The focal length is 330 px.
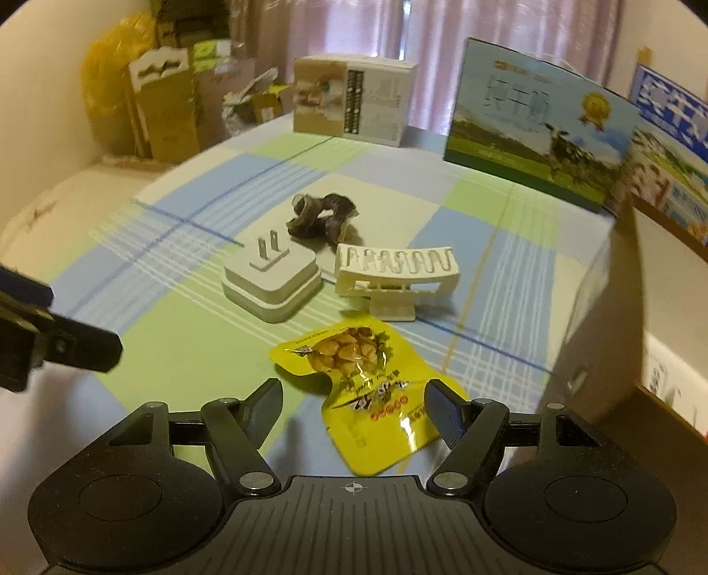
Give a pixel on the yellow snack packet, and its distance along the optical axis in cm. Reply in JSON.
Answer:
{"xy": [367, 398], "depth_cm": 18.3}

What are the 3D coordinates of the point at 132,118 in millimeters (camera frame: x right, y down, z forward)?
(-885, -753, 941)

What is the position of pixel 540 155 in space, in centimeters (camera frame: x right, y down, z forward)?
(27.5, -22.4, 39.5)

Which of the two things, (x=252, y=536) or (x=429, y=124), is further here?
(x=429, y=124)

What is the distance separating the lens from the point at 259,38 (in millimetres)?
1246

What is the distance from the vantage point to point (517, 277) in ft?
0.947

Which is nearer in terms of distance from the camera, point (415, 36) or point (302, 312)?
point (302, 312)

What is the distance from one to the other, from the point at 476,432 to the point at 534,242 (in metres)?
0.330

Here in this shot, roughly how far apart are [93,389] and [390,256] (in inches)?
9.15

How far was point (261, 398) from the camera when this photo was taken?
0.109m

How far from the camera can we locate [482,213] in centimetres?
36.2

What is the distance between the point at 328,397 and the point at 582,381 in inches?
5.37

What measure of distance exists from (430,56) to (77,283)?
1.448 meters

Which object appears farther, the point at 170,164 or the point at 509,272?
the point at 170,164

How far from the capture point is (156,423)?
73 millimetres

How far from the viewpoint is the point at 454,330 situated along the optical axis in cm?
23.8

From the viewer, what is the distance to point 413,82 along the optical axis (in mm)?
428

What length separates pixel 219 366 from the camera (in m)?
0.202
